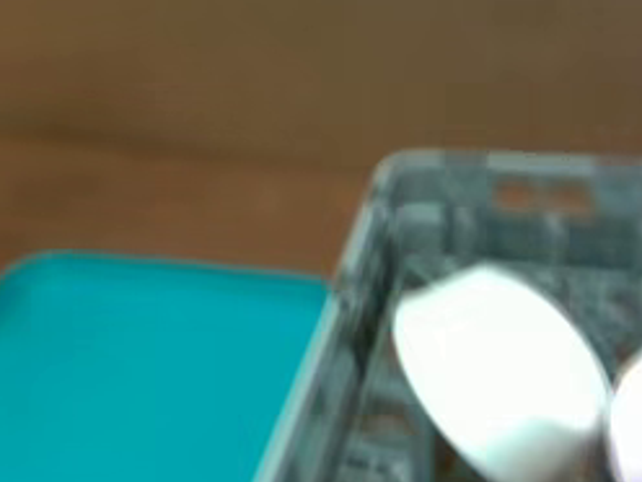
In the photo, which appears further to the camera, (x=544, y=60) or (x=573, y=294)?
(x=544, y=60)

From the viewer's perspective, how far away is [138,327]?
0.645m

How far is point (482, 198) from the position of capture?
609mm

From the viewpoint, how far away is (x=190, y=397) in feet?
1.892

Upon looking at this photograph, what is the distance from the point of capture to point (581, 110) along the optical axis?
699 mm

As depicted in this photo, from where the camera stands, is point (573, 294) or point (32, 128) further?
point (32, 128)

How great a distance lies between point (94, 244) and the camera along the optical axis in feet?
2.445

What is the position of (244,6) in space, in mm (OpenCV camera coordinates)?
(-69, -208, 740)

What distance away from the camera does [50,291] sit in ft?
2.271

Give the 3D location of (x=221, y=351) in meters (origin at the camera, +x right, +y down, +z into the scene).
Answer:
(-0.074, 0.080, 0.615)

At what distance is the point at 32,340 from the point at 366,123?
1.143 ft

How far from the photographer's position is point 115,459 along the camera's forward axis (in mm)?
536

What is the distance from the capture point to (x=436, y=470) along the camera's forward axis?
480 mm

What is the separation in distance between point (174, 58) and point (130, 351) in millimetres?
316

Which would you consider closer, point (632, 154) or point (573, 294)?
point (573, 294)

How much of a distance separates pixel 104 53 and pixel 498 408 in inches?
22.46

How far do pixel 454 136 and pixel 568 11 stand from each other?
0.139 m

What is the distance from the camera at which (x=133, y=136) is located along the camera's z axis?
0.879m

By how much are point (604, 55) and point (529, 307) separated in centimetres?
28.1

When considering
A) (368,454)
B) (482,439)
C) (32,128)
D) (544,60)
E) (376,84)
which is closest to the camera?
(482,439)

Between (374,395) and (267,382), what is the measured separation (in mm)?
80

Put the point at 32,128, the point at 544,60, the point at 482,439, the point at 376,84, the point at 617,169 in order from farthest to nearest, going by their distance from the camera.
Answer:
the point at 32,128 > the point at 376,84 > the point at 544,60 > the point at 617,169 > the point at 482,439

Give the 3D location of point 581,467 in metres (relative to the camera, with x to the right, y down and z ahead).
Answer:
(0.123, 0.110, 0.446)
